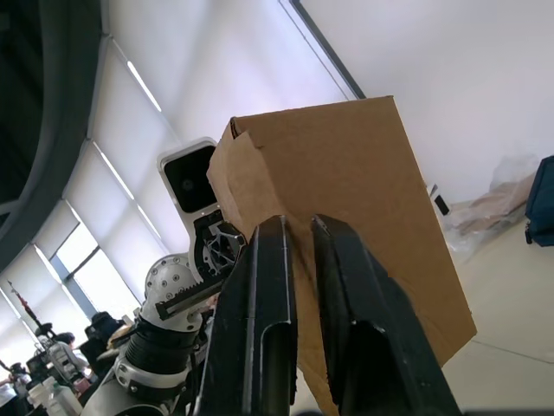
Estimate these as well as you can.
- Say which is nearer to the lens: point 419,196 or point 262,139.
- point 262,139
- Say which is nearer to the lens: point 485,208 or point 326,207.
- point 326,207
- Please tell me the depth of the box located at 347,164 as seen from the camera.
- 11.9 centimetres
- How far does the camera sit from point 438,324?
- 12.1 centimetres
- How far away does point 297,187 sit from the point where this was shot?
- 10.7 centimetres
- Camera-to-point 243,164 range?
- 11.2 centimetres
